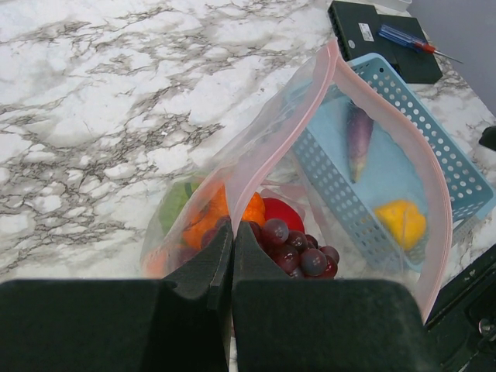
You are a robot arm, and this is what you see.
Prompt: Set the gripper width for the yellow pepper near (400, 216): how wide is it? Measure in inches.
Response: Probably around 2.4 in.

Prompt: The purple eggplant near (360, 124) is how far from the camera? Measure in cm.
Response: It's about 51.5 cm away.

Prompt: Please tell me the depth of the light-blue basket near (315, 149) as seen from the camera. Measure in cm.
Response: Roughly 42.1 cm from the viewpoint.

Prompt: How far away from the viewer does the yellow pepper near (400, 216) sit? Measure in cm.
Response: Close to 40.2 cm.

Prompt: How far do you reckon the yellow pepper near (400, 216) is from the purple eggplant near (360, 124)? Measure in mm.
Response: About 186 mm apart.

